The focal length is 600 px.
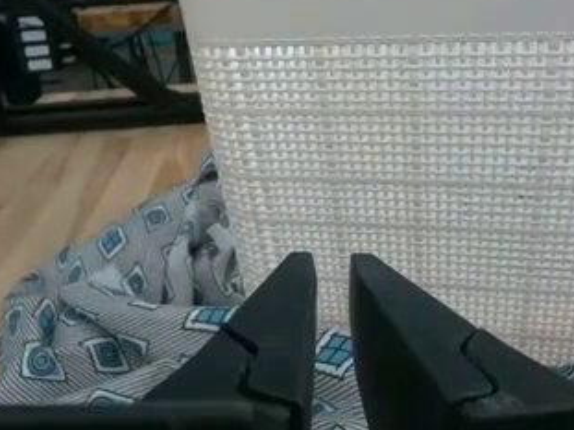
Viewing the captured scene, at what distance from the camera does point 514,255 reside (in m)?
0.22

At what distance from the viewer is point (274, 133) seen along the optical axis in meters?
0.21

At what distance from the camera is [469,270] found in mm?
228

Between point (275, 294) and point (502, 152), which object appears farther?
point (502, 152)

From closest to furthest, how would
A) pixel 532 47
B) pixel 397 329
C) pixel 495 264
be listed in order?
pixel 397 329 < pixel 532 47 < pixel 495 264

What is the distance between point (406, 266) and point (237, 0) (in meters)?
0.12

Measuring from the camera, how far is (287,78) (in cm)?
20.1

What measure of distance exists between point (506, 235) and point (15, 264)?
0.38 metres

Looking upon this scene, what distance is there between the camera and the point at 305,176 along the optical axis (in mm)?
220

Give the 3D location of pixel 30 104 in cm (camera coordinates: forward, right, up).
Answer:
(77.4, -33.4, 14.5)

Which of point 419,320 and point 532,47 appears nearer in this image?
point 419,320

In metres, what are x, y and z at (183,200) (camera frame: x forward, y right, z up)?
(0.343, -0.059, 0.009)

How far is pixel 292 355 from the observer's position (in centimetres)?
6.9

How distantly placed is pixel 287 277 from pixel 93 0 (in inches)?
75.20

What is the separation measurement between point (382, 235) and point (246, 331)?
15.8 centimetres

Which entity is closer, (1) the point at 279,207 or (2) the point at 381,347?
(2) the point at 381,347

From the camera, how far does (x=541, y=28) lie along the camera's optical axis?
6.85 inches

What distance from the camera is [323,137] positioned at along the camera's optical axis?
210mm

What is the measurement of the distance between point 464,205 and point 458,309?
49mm

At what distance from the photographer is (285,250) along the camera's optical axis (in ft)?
0.79

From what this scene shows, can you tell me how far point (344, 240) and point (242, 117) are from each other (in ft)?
0.20

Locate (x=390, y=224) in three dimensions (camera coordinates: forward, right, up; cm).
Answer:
(22.4, 3.8, -0.3)

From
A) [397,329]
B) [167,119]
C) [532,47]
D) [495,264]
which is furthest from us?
[167,119]
